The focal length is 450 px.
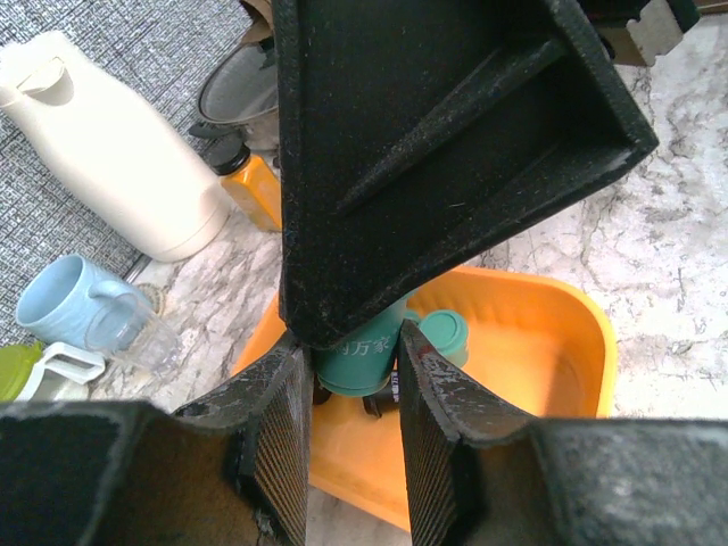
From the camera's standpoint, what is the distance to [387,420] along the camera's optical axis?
0.33 meters

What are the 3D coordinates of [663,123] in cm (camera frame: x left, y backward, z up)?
(-26.8, -39.4, 13.5)

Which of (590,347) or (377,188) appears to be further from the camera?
(590,347)

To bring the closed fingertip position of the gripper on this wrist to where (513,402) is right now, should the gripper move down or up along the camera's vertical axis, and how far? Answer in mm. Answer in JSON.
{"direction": "down", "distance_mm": 69}

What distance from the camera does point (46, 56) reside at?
1.307 ft

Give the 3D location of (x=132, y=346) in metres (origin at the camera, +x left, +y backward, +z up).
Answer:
(0.220, -0.422, -0.068)

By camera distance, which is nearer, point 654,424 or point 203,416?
point 654,424

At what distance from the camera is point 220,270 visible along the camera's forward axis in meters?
0.52

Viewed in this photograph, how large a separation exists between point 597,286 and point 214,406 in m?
0.32

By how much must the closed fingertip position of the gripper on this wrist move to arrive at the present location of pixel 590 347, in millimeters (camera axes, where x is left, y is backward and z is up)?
(-143, -118, -26)

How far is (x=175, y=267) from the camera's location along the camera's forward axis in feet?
1.82

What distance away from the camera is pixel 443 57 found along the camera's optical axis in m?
0.08

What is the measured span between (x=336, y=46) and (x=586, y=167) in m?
0.05

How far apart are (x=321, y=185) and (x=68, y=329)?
0.47m

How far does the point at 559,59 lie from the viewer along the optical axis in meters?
0.07

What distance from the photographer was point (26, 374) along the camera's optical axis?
41.6 centimetres

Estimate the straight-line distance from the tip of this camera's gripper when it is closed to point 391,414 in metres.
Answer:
0.20

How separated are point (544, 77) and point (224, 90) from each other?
65.4 centimetres

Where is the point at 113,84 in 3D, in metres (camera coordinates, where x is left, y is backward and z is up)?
(0.253, -0.445, 0.192)

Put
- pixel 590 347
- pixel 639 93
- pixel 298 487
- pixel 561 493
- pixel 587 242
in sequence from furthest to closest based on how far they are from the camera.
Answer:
pixel 639 93 → pixel 587 242 → pixel 590 347 → pixel 298 487 → pixel 561 493

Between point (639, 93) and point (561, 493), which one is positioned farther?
point (639, 93)

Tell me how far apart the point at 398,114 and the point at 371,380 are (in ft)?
0.27

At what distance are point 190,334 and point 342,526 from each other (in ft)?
0.86

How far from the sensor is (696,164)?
0.36m

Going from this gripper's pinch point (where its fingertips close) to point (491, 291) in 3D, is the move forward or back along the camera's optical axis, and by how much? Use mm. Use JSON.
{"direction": "forward", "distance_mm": 157}

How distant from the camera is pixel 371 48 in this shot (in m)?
0.07

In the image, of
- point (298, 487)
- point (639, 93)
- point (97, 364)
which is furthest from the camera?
point (97, 364)
